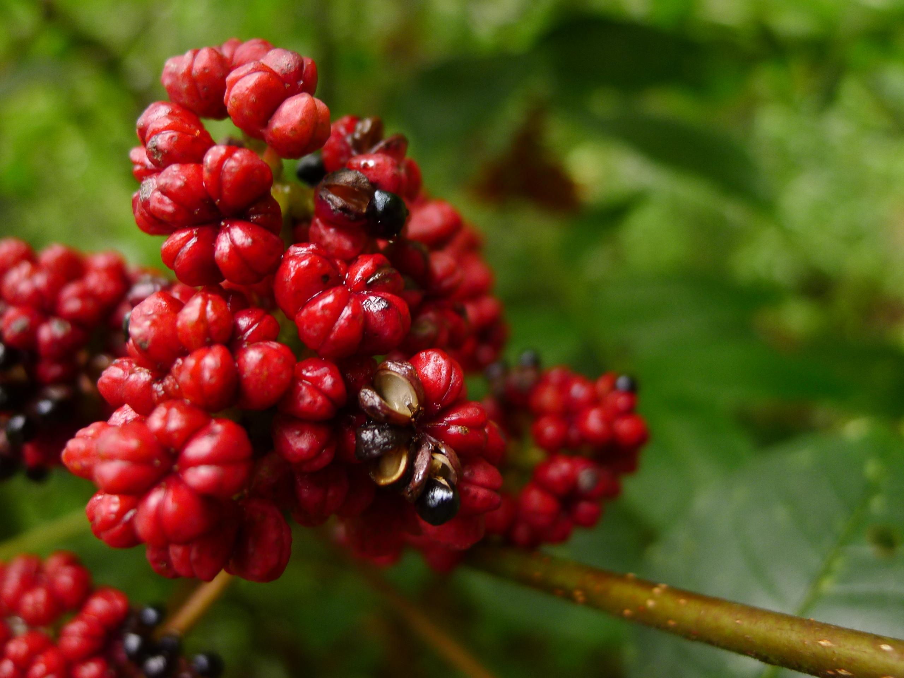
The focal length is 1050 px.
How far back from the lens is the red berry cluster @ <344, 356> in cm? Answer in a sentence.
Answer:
That's 9.6 centimetres.
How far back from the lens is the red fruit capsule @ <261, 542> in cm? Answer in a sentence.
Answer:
That's 9.3 centimetres.
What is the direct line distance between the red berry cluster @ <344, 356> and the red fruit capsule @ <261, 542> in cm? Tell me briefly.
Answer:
Around 1.8 centimetres, point to point.
